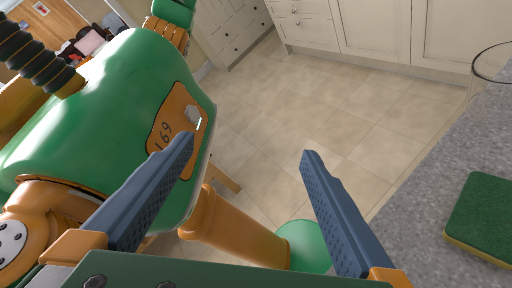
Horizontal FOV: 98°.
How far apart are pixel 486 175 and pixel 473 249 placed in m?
0.093

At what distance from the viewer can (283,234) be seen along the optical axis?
1.118m

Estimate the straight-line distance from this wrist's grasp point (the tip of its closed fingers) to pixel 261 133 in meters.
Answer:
1.739

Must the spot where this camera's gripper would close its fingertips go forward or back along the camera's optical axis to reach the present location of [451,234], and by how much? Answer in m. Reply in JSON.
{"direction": "forward", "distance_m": 0.095}

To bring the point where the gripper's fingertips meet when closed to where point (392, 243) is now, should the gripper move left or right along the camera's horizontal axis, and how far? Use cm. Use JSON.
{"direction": "right", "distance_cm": 19.6}

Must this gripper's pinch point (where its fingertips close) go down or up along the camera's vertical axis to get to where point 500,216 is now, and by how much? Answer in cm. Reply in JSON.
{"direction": "down", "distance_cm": 7.7}

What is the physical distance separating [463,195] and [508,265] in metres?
0.077

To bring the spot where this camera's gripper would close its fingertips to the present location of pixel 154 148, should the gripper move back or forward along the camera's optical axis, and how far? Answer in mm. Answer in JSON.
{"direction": "forward", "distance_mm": 107}

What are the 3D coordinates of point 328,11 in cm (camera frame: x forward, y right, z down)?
(155.1, 50.4, -92.2)

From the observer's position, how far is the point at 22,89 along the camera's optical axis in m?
0.317

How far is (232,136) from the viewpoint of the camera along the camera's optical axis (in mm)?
2063

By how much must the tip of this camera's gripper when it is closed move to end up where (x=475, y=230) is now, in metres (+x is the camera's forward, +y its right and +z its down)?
(0.087, 0.257, 0.094)

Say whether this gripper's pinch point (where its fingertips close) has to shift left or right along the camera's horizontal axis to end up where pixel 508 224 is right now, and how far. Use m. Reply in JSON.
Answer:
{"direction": "right", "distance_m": 0.284}

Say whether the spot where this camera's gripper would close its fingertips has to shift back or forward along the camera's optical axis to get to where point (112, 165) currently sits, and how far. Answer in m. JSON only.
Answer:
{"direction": "forward", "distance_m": 0.058}

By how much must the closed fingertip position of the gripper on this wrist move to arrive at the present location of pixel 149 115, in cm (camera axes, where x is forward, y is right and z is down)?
(11.5, -12.9, -4.1)

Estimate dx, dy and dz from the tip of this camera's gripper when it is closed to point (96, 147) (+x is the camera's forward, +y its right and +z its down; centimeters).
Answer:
(5.0, -15.0, -0.2)

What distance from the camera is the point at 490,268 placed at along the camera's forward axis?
0.255 m

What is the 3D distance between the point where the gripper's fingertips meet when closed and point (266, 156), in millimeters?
1567

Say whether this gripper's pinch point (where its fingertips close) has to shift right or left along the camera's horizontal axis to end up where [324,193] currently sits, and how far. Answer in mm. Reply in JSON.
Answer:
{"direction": "right", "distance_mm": 42}

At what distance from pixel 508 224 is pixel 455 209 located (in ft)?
0.145
